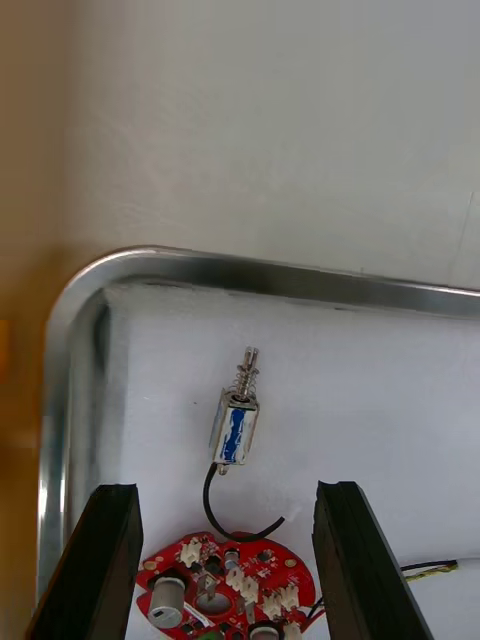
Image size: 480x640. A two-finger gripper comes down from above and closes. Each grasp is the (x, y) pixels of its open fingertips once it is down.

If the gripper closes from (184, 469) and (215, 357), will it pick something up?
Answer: No

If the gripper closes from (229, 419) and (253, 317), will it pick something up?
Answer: No

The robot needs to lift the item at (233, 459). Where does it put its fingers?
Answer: [[192, 410], [274, 424]]

